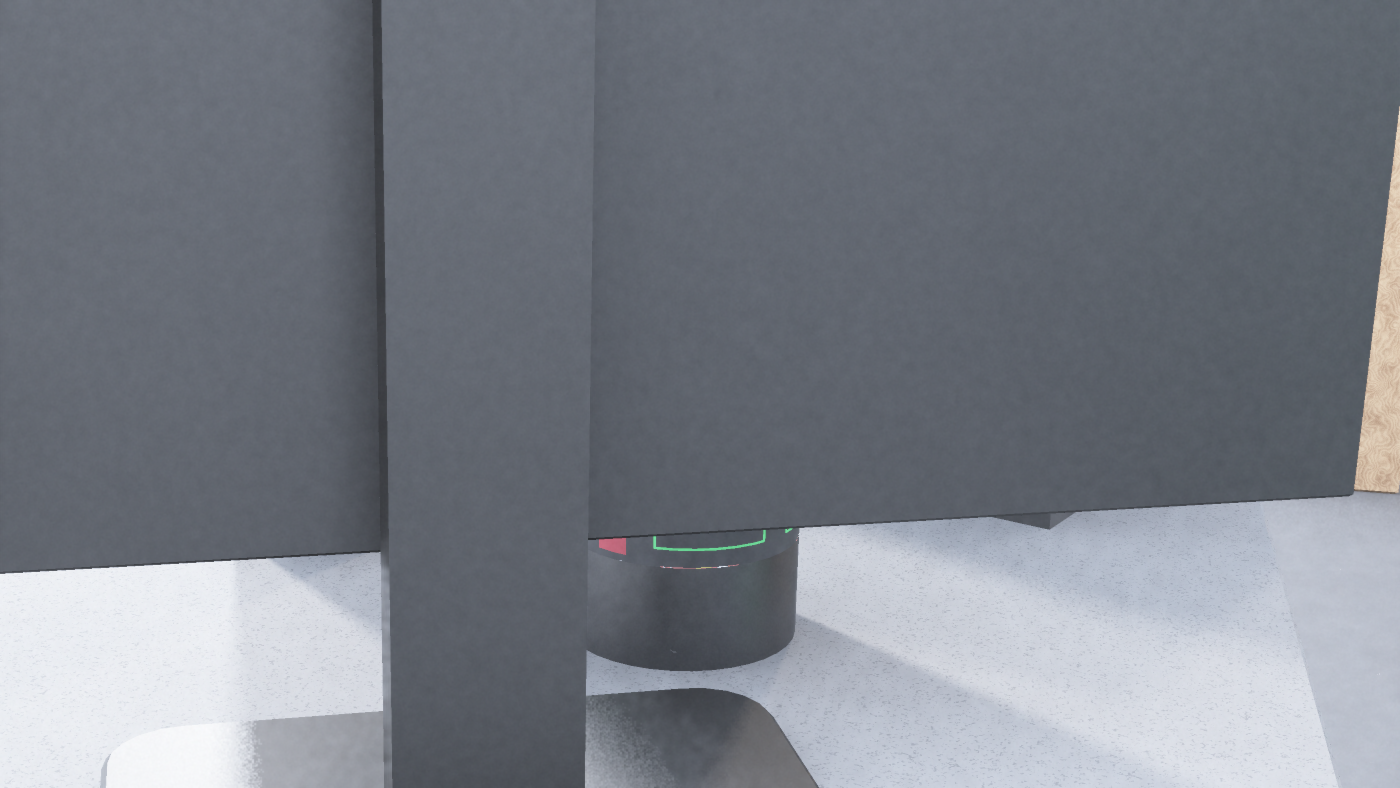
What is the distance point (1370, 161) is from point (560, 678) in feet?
0.951

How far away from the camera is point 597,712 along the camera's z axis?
0.715 m

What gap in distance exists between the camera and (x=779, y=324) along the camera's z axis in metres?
0.614

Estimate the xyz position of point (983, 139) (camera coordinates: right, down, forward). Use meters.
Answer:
(0.082, -0.074, 0.613)

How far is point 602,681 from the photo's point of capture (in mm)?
764

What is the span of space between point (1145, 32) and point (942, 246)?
85 millimetres

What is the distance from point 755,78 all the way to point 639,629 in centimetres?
25.4

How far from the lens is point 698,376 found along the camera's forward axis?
612 mm

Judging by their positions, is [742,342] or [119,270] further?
[742,342]

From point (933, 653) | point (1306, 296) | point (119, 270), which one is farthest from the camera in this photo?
point (933, 653)

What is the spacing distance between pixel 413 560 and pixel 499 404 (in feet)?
0.162

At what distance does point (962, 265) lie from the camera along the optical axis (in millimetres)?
622

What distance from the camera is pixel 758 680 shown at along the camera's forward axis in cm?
76.9

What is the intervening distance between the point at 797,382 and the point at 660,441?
0.144 feet

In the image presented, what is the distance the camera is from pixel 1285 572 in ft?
8.567

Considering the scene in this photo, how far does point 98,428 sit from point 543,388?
0.121 metres

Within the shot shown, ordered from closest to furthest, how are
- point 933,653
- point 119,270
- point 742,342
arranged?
point 119,270 < point 742,342 < point 933,653

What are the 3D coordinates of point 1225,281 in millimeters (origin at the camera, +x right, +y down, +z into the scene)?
(160, -34, 644)

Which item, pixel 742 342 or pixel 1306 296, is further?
pixel 1306 296

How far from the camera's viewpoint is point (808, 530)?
925 millimetres

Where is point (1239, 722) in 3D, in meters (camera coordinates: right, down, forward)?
(0.190, 0.115, 0.745)

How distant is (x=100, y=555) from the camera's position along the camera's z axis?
0.585 m
